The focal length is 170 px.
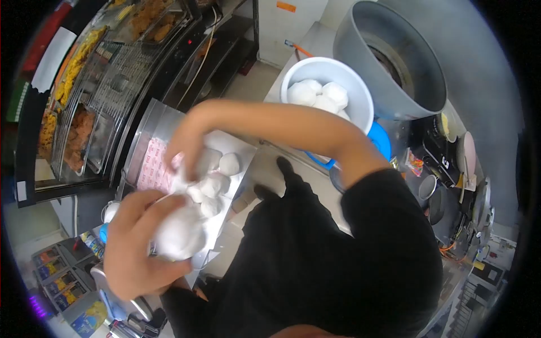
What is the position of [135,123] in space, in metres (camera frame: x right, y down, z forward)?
(-0.557, -0.208, 0.571)

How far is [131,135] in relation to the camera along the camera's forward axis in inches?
22.52

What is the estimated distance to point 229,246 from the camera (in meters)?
1.095

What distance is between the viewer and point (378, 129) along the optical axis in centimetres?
61.3

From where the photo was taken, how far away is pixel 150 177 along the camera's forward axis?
681 mm

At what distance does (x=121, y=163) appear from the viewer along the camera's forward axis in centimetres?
57.3

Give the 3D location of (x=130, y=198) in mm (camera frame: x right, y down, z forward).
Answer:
(-154, 31, 153)

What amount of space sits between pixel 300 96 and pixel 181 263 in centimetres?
42.4

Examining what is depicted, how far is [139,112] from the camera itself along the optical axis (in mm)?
568

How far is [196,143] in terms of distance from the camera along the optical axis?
0.245 metres

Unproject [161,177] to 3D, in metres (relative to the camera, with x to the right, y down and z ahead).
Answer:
(-0.460, 0.022, 0.674)

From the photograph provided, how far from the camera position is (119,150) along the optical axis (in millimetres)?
542

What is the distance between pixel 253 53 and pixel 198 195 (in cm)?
145.5

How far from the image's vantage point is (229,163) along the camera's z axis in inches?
25.52
